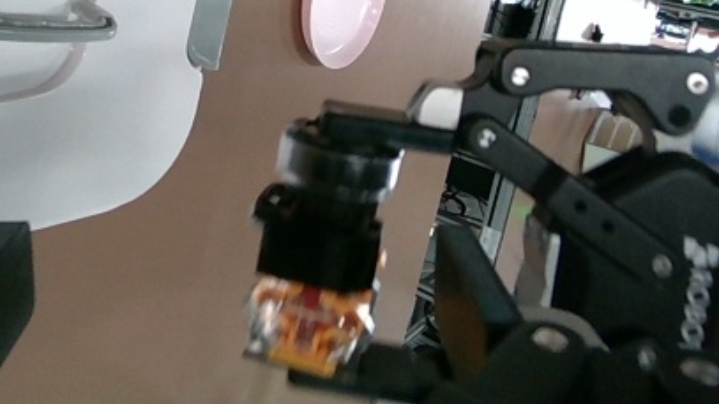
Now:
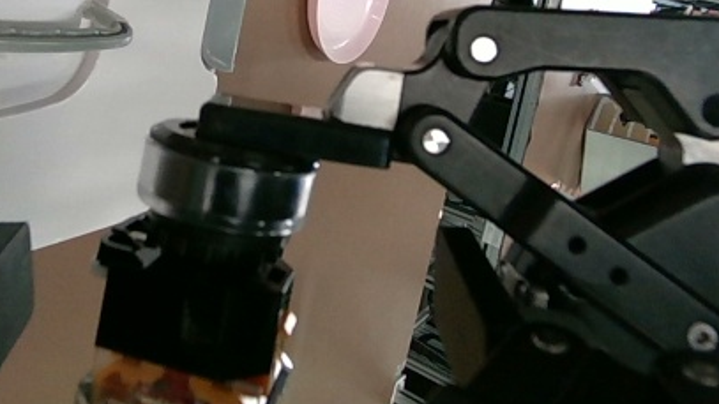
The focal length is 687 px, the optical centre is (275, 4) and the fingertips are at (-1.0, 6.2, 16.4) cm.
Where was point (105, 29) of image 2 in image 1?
[90, 22]
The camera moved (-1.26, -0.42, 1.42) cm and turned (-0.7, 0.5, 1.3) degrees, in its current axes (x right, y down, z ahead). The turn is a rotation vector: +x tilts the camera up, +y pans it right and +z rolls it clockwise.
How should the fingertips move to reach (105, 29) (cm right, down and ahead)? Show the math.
Same point in image 1: (90, 22)
Lens distortion: small
Without the rotation = (90, 22) rotated by (0.7, -0.5, -1.3) degrees = (84, 18)
Shift in x = 84 - 105 = -21 px
Pixels from centre = 84 - 275 = -191 px
Depth = (focal length · move right - pixels from centre · move ahead) / shift = (687 · (-1.26) - (-191) · 1.42) / (-21) = (-865.62 - (-271.22)) / (-21) = -594.4 / (-21) = 28.3 cm
Right of the camera = (x - centre x) · depth / focal length = (105 - 275) · 28.3 / 687 = -7.0 cm
Down from the camera = (y - centre y) · depth / focal length = (29 - 4) · 28.3 / 687 = 1.0 cm
Offset = (right, down, depth) - fingertips = (-7.0, 1.0, 28.3) - (-1.0, 6.2, 16.4) = (-6.0, -5.2, 11.9) cm
Is that point where the fingertips would close? no
